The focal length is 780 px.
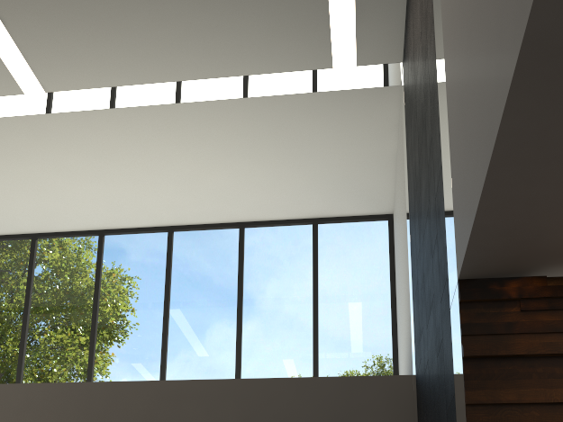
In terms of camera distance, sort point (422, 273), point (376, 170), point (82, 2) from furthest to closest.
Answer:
point (376, 170)
point (82, 2)
point (422, 273)

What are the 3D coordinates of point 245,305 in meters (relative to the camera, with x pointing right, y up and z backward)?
(-0.41, -1.07, -8.90)

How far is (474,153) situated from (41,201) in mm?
7088

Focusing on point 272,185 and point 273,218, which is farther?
point 273,218

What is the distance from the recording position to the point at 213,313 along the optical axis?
29.2ft

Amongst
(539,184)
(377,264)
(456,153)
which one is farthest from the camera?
(377,264)

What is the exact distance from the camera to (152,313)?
8980 millimetres

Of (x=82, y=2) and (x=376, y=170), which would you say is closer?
(x=82, y=2)

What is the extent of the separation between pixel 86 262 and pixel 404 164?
4.31m

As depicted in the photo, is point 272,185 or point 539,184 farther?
point 272,185

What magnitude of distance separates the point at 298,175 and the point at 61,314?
3.25 meters

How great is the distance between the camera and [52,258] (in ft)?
31.1

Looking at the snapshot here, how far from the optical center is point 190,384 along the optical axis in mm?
6101

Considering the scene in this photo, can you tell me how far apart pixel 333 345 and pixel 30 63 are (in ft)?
13.7

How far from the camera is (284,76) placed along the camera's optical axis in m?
7.11

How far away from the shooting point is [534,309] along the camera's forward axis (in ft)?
10.0

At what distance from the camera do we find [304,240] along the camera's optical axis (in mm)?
9216

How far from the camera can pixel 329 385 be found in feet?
19.6

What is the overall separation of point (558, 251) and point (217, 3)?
13.5 ft

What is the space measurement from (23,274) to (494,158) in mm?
8029

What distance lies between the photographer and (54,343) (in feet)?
29.3

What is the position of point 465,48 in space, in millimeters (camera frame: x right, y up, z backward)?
(644, 555, -2971)

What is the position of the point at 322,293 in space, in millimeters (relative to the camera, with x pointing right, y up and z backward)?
(473, -933, -8869)
